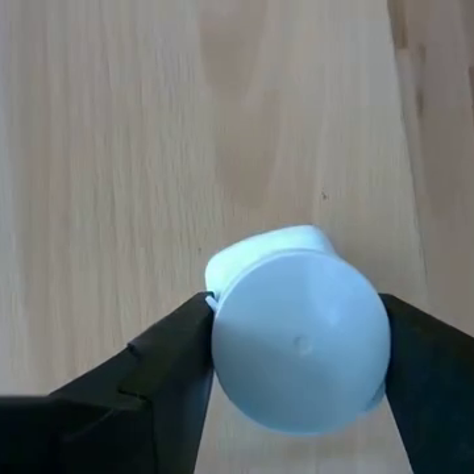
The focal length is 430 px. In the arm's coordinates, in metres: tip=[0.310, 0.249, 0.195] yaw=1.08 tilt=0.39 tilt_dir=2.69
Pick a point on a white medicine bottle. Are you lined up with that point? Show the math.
White medicine bottle: pixel (296, 337)
Spot straight below the gripper: (302, 314)
Error right in the picture ≈ -0.002 m
Error up in the picture ≈ -0.002 m
Picture right, in the arm's axes = (cos(yaw), sin(yaw)) = (cos(1.08), sin(1.08)) = (0.471, 0.882)
Picture up, in the arm's axes = (-sin(yaw), cos(yaw)) = (-0.882, 0.471)
Move = error right * picture right + error up * picture up = -0.002 * (0.471, 0.882) + (-0.002) * (-0.882, 0.471) = (0.001, -0.003) m
Goal = tip + move = (0.310, 0.249) + (0.001, -0.003) = (0.311, 0.246) m
Length of the move = sqrt(0.001^2 + (-0.003)^2) = 0.003 m
Lined up (within 0.02 m)? 0.003 < 0.02, so yes
